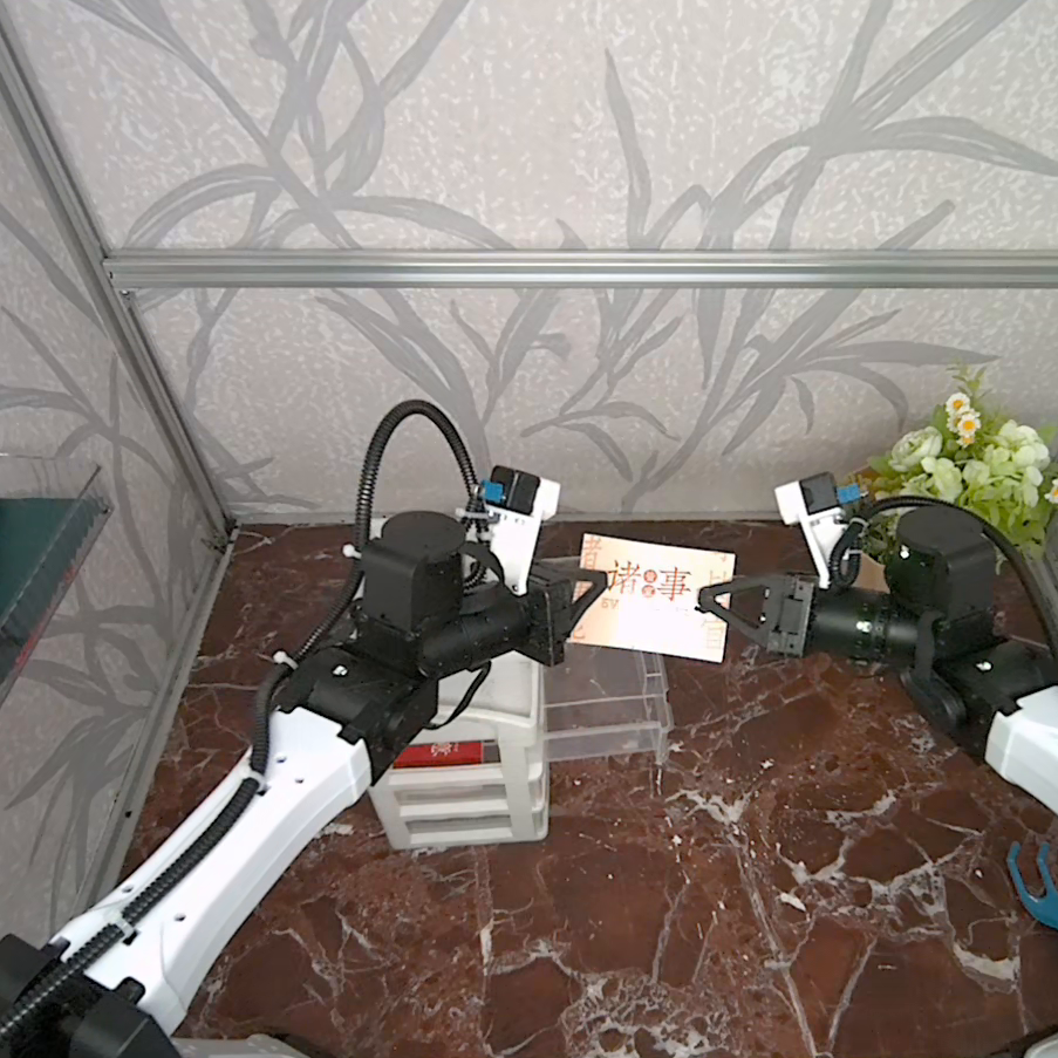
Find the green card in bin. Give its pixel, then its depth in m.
(33, 552), 0.698 m
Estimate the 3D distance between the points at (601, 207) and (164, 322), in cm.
53.4
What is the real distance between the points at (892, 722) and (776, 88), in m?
0.692
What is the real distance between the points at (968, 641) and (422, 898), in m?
0.589
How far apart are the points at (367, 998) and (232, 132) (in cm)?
86.7
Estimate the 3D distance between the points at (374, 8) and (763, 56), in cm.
36.4
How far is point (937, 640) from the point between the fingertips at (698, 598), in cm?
20.0
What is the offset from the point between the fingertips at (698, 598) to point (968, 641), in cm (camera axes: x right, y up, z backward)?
18.3, -3.1, 11.0
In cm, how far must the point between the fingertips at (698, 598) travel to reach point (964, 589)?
21.8
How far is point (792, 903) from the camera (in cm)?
88.6
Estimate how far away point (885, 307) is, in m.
1.032
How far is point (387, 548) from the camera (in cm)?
56.5
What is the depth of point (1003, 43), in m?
0.817
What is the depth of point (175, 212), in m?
0.927
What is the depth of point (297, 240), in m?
0.951
